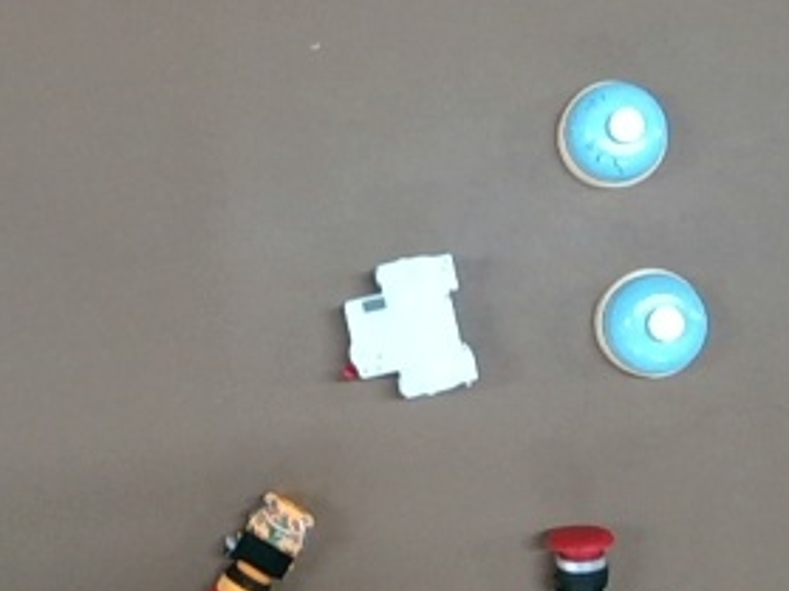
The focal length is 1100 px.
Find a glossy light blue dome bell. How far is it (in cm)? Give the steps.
Position in the image: (615, 125)
Edge pixels: (558, 135), (668, 135)
Size in pixels = 668 - 558 = 110 px
True size ≈ 6.4 cm
Distance = focal length * true size / size in pixels = 1100 * 6.4 / 110 = 64.0 cm
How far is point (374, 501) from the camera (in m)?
0.646
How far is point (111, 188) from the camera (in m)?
0.661
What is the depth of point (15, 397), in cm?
65.0
